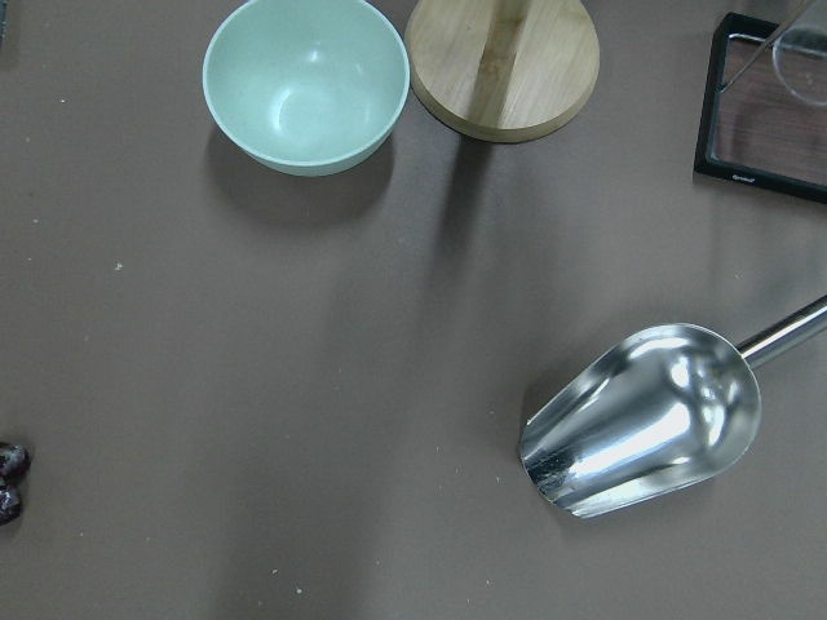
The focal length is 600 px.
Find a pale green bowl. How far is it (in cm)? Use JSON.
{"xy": [305, 79], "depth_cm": 43.8}
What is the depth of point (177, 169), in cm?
43.2
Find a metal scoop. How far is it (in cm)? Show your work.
Position in the image: (646, 420)
Edge pixels: (656, 326), (707, 478)
Size in the image = √((707 − 656)² + (478 − 326)²) = 160 px
Real size ≈ 9.7 cm
Depth = focal length × real size ÷ size in the image = 600 × 9.7 ÷ 160 = 36.4 cm
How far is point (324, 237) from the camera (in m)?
0.424
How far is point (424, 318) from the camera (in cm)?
41.3
